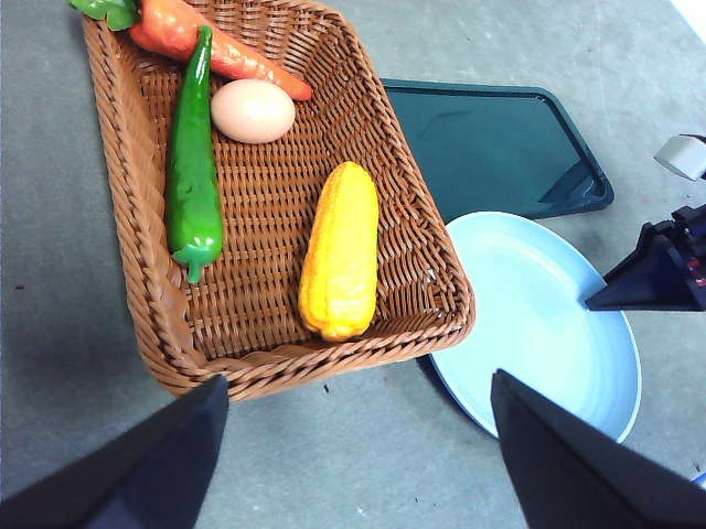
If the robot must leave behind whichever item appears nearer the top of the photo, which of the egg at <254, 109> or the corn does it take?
the corn
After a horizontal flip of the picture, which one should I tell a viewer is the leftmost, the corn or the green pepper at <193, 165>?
the corn
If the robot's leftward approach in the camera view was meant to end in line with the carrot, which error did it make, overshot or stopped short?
stopped short
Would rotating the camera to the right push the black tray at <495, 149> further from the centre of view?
no
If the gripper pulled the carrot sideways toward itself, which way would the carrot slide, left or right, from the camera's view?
right
